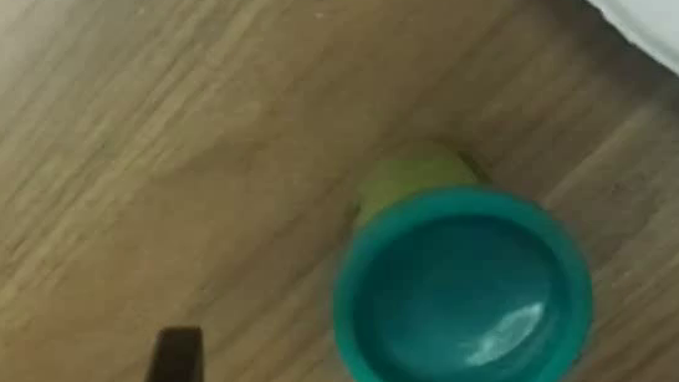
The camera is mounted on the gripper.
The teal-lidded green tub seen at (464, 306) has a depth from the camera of 18.5 centimeters.
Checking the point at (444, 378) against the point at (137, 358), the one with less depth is the point at (444, 378).
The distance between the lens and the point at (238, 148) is 22.3 centimeters.
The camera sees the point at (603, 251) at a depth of 23.7 centimeters.
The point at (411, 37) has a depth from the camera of 21.5 centimeters.
